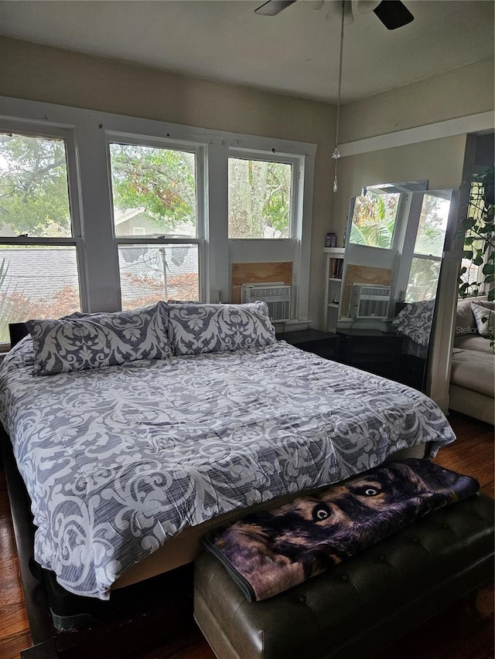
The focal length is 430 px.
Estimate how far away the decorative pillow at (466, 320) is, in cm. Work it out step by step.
Edges: (461, 300), (465, 335)
Physical span ≈ 32.0 cm
Span in the image = √((465 - 461)² + (335 - 300)²) = 35 px
Depth = focal length · physical span / span in the image = 430 · 32.0 / 35 = 393.1 cm
